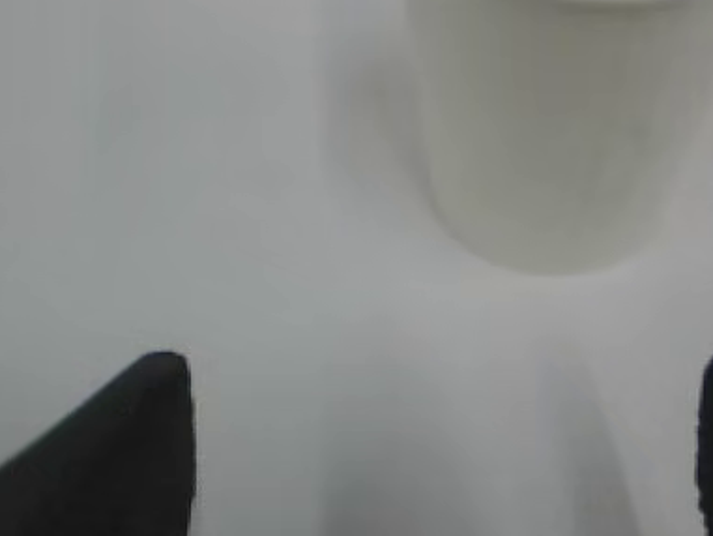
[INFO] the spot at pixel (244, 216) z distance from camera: 21.7 cm
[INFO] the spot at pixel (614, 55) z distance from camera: 13.0 cm
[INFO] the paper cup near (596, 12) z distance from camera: 12.3 cm
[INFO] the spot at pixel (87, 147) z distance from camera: 23.6 cm
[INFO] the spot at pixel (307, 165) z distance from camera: 22.6 cm
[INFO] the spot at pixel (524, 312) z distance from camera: 19.4 cm
